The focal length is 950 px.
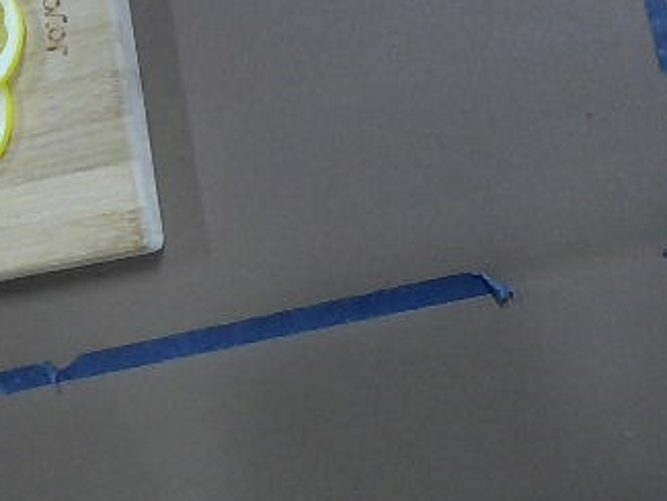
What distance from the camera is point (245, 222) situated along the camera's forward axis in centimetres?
38.5

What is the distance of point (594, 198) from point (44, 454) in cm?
24.8

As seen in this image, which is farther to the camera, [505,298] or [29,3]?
[29,3]

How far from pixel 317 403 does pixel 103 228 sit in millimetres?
110

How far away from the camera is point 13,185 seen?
39.0 centimetres

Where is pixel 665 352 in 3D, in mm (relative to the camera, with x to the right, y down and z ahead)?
(121, 37, 349)

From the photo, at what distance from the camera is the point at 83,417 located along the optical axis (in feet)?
1.31

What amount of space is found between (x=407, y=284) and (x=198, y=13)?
0.14m

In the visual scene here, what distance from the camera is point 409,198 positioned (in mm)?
370

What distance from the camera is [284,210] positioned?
15.00 inches

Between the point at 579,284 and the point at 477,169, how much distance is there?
58 mm

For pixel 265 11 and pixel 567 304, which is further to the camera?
pixel 265 11

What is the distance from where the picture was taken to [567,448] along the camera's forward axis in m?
0.36

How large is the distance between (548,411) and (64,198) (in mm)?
208

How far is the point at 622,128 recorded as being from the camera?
13.85 inches

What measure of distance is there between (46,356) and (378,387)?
0.14 metres

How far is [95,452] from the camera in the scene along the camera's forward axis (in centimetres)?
40.0

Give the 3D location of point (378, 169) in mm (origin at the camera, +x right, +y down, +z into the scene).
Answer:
(18, -32, 372)

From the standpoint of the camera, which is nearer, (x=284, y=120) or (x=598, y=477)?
(x=598, y=477)

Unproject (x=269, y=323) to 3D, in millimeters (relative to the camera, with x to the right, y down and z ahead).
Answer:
(-25, 29, 383)

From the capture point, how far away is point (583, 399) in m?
0.36
